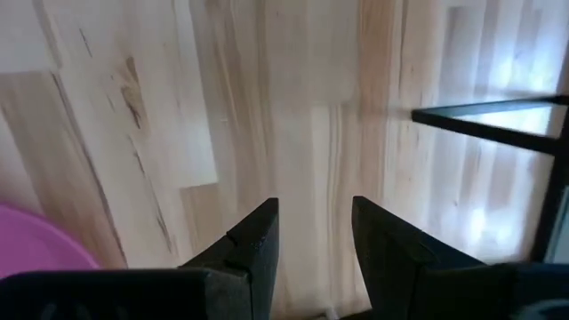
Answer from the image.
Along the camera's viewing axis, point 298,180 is 0.272 meters out.
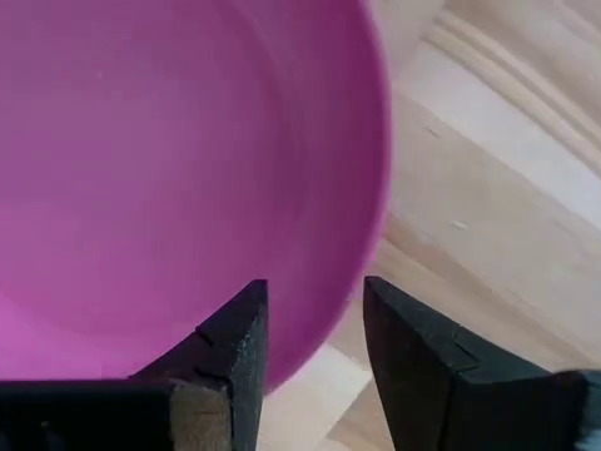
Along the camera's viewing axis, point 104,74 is 0.140 meters out.
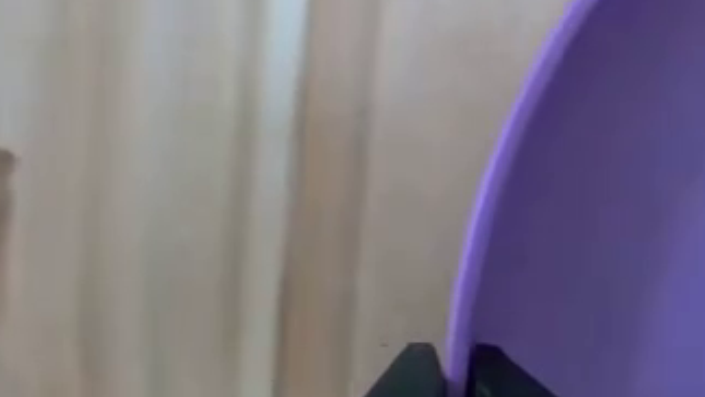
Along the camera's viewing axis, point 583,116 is 0.112 meters out.
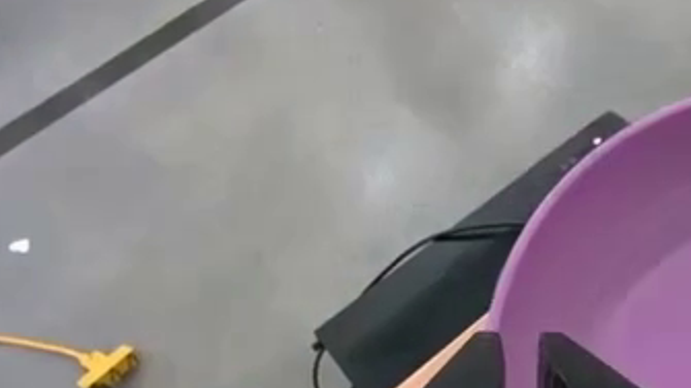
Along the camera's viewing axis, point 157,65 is 1.708 meters out.
